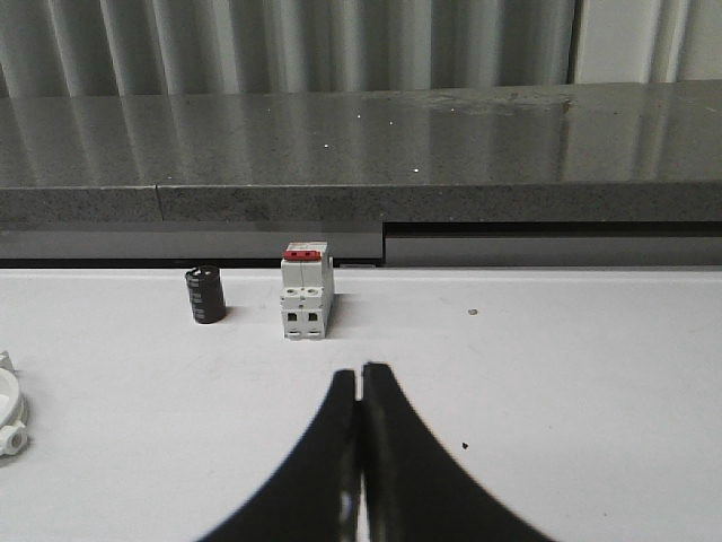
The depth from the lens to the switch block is 46.9 cm.
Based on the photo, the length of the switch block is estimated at 8.4 cm.
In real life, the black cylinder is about 5.3 cm long.
